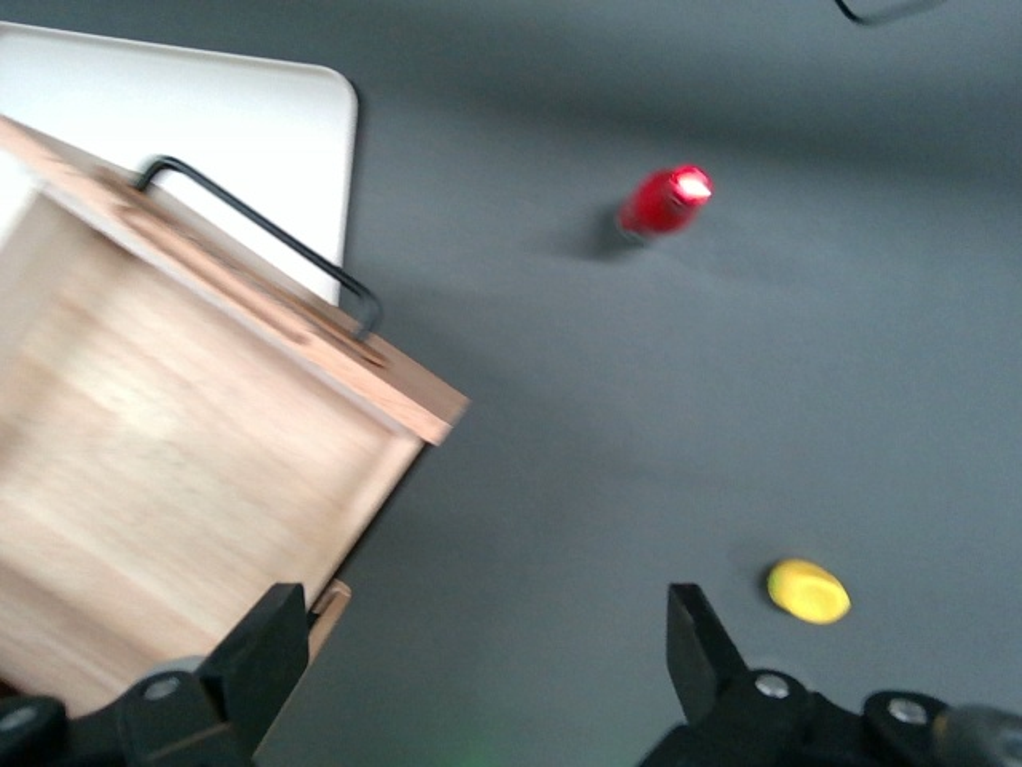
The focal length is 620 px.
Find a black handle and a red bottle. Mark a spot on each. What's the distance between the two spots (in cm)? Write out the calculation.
Black handle: at (371, 315), depth ≈ 38.3 cm
Red bottle: at (665, 203), depth ≈ 48.4 cm
Gap across the image ≈ 23.0 cm
Depth gap = 48.4 - 38.3 = 10.1 cm
Distance = sqrt(gap across the image^2 + depth gap^2) = sqrt(23.0^2 + 10.1^2) = 25.1 cm
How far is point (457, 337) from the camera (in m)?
0.645
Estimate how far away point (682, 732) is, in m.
0.080
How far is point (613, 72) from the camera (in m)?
0.611
